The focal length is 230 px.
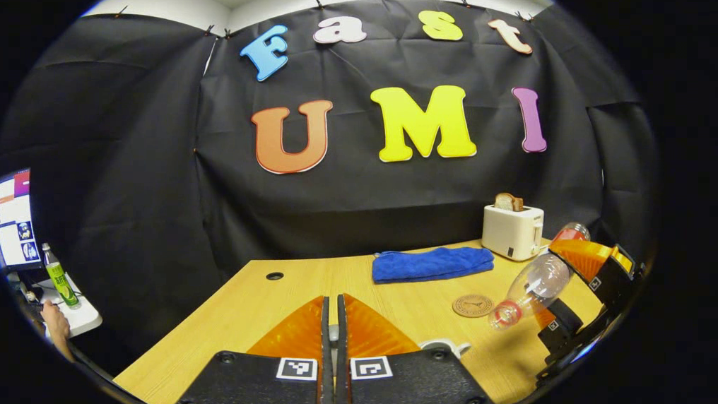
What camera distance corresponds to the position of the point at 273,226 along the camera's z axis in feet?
2.40

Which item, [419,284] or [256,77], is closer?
[419,284]

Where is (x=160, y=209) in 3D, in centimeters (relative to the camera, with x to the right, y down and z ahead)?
(-64.4, 2.7, 52.8)

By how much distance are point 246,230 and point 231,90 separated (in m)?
0.66

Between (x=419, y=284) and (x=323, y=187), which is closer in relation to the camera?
(x=419, y=284)

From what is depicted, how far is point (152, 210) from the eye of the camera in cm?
49.6

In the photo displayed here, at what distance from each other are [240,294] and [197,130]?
0.73 metres

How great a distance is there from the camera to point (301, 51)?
0.72 metres

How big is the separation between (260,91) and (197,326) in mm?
902

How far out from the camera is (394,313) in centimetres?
38.9

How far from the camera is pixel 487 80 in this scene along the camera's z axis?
0.65 metres

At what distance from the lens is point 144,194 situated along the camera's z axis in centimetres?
47.0

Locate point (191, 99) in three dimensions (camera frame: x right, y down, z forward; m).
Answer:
(-0.672, -0.491, 0.643)

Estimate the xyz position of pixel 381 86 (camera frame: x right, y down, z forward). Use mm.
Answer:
(90, -458, 697)

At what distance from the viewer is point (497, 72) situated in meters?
0.65

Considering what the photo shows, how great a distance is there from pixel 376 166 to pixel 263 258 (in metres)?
0.55

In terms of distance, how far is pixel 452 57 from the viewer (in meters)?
0.67

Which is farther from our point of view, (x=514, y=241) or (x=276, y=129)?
(x=276, y=129)

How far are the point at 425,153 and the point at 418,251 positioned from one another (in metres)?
0.36

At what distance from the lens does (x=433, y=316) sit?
0.36 metres

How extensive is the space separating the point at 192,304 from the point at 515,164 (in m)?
1.31
